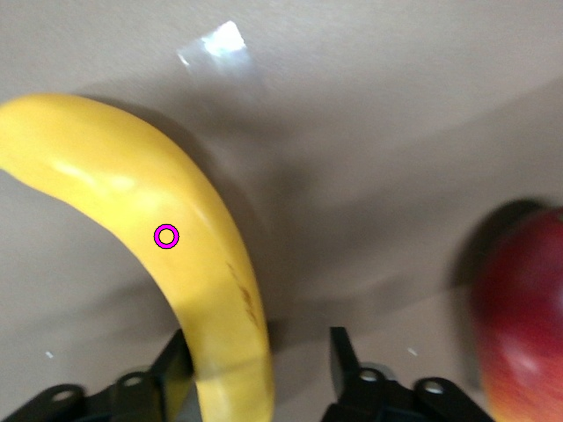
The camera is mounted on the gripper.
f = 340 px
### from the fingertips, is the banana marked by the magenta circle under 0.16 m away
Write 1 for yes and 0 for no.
1

